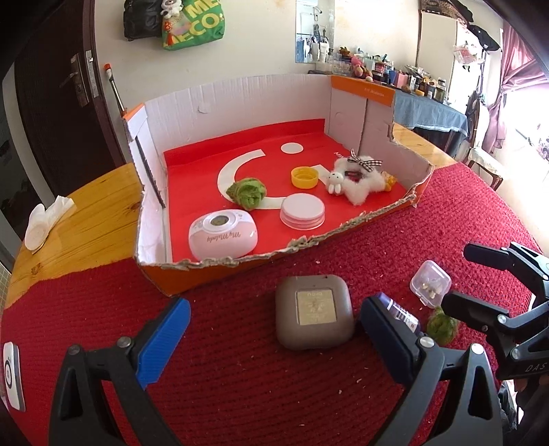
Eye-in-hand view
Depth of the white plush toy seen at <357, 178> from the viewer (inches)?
The depth is 7.8 in.
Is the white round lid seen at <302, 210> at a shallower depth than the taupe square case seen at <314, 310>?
no
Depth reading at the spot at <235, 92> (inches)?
9.0 in from the camera.
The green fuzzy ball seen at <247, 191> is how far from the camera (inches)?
Somewhere near 7.2 in.
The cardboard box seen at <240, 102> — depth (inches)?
Somewhere near 9.5 in.
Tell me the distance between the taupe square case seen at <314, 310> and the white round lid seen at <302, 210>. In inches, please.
Approximately 3.4 in.
